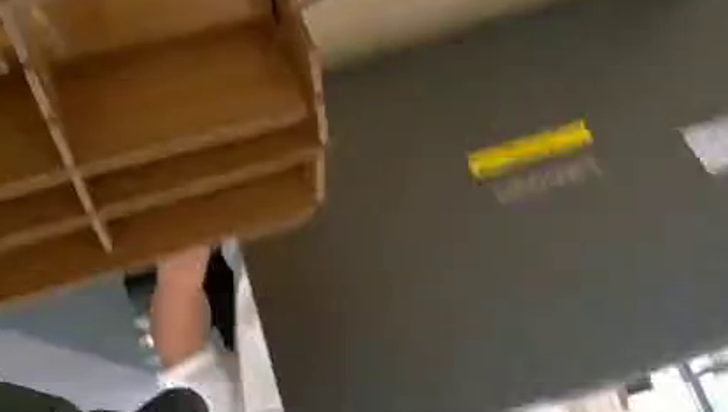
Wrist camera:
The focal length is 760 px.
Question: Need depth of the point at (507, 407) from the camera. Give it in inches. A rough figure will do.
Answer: 15 in.

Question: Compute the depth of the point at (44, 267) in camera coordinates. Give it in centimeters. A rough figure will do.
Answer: 32 cm.

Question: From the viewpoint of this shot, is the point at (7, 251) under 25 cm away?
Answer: No.

